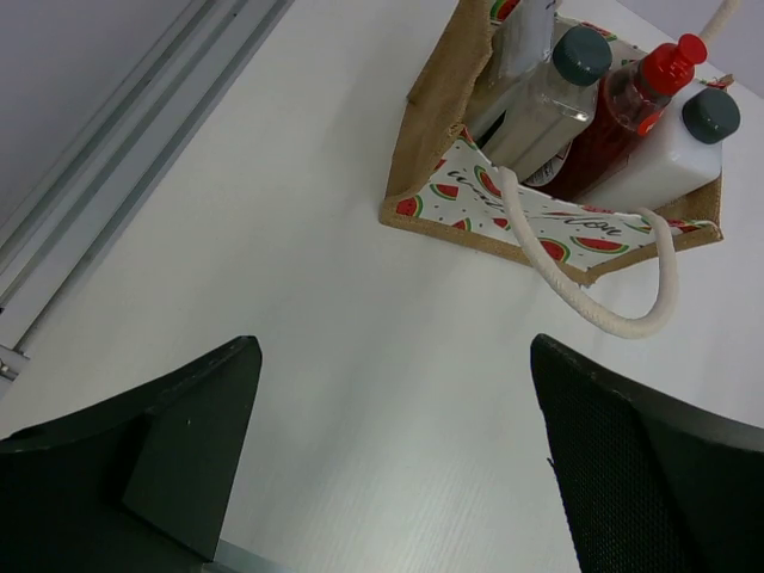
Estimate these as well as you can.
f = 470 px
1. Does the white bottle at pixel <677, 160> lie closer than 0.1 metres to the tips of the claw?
nope
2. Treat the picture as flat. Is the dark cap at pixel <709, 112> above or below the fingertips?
above
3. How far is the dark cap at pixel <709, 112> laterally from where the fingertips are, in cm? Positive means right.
20.6
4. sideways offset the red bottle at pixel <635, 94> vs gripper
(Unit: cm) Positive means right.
15.6
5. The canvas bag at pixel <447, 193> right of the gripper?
yep
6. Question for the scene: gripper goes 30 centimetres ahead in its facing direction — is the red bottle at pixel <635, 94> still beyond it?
nope
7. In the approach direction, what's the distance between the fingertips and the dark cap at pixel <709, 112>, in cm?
20.1
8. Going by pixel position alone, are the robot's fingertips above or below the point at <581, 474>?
above
